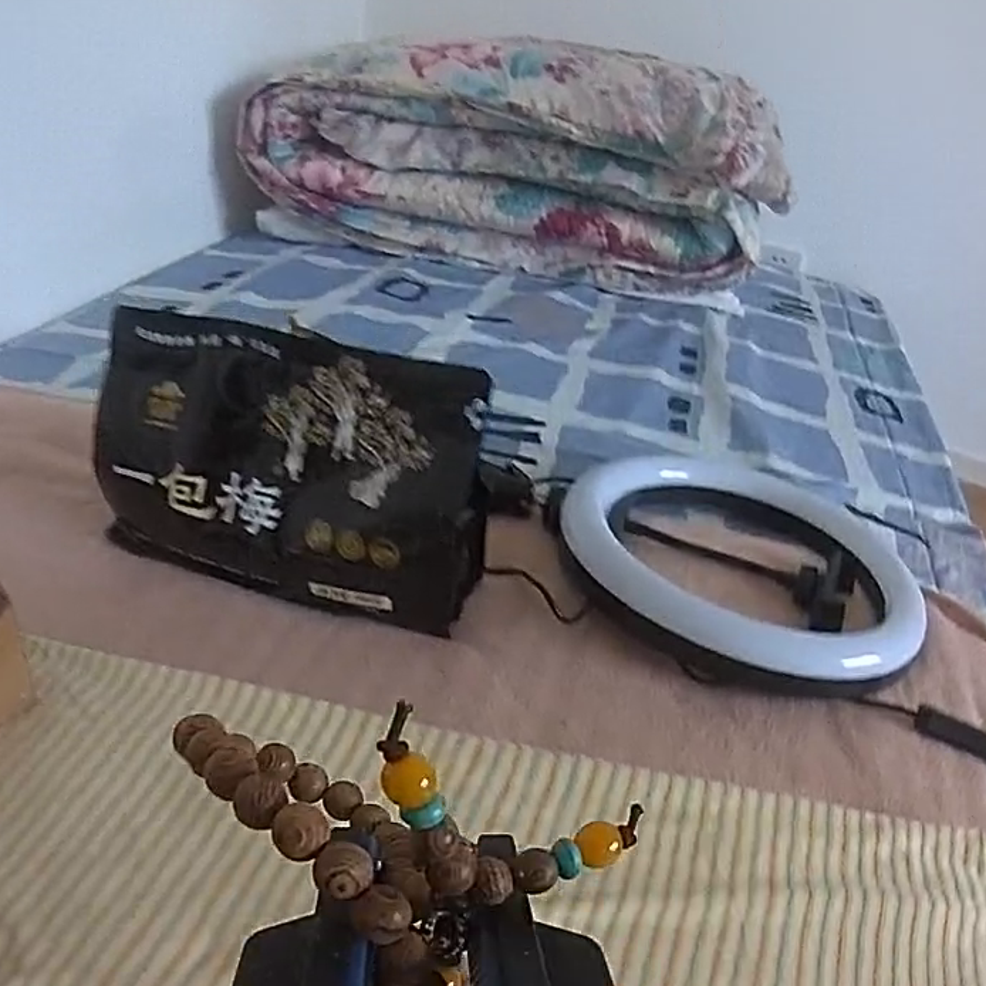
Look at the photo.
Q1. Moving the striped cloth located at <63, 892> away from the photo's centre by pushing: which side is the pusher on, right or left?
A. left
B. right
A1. B

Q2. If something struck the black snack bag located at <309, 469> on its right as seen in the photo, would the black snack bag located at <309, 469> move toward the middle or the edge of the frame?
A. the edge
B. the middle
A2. A

